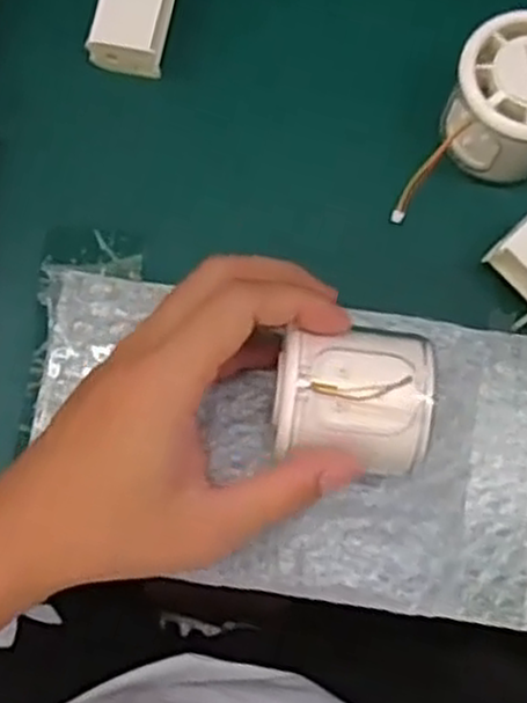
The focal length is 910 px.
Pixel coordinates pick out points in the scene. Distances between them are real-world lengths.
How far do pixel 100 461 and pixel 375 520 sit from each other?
126 mm

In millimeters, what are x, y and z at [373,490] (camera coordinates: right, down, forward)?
(47, 59, 392)

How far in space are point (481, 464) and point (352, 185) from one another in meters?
0.144

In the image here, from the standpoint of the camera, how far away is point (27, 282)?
40.8cm

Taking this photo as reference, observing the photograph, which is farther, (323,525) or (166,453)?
(323,525)

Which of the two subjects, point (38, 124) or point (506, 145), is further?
point (38, 124)

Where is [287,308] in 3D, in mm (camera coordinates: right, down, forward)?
(9, -16, 333)

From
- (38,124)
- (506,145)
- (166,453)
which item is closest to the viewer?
(166,453)

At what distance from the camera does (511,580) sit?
0.383m

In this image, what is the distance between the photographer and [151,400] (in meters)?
0.327

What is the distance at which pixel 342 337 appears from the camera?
1.144 feet

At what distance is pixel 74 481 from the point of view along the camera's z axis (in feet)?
1.068

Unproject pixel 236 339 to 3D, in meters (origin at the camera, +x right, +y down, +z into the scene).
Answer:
(-0.010, -0.004, 0.327)

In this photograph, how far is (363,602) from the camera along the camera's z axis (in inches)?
14.71

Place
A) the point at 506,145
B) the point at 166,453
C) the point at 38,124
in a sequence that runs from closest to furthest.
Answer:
the point at 166,453 → the point at 506,145 → the point at 38,124

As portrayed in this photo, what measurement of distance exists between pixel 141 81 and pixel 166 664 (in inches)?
12.01

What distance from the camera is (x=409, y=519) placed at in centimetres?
38.7

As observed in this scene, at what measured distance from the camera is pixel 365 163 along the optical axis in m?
0.435

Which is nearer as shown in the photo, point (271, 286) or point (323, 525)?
point (271, 286)

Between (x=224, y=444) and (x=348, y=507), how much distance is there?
0.059 meters

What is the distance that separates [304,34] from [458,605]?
274 mm

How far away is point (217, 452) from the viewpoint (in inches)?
15.33

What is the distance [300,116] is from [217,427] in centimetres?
15.9
